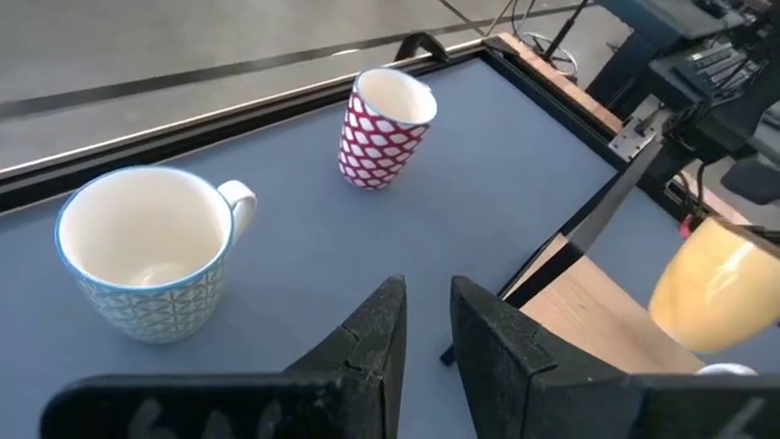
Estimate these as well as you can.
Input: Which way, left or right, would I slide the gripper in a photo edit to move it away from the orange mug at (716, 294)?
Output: Left
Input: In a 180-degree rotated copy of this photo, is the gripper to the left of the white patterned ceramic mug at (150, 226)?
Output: Yes
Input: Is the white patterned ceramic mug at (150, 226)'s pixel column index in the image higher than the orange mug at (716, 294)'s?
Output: No
